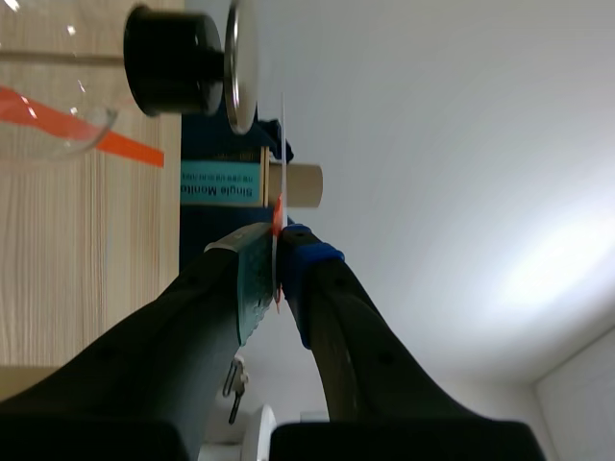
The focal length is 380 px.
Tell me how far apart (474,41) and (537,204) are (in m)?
0.611

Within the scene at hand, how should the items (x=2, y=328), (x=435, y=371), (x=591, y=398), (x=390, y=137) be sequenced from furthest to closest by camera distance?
(x=435, y=371), (x=591, y=398), (x=390, y=137), (x=2, y=328)

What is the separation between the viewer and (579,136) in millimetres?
1044

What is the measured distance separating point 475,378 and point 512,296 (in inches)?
37.66

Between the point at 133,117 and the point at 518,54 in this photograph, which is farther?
the point at 518,54

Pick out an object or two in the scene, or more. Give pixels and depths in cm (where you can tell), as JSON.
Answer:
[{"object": "paddle", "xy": [283, 144]}, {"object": "cap", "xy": [239, 68], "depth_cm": 12.4}]

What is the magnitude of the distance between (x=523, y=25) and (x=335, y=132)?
1.683 feet

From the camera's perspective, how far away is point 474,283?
1.575 m

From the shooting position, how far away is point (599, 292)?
155.7 centimetres

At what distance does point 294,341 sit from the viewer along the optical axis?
2.069 m

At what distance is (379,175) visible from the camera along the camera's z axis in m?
1.178

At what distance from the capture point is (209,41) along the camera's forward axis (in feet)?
0.427

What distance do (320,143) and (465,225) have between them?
1.993 feet

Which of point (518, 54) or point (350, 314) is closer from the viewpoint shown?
point (350, 314)

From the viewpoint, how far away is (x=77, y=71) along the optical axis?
0.130 m

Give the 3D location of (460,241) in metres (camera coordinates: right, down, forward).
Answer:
(0.543, 0.049, 1.381)

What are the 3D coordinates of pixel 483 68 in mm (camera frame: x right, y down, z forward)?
(426, -399, 929)

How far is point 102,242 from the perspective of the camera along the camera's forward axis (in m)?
0.322
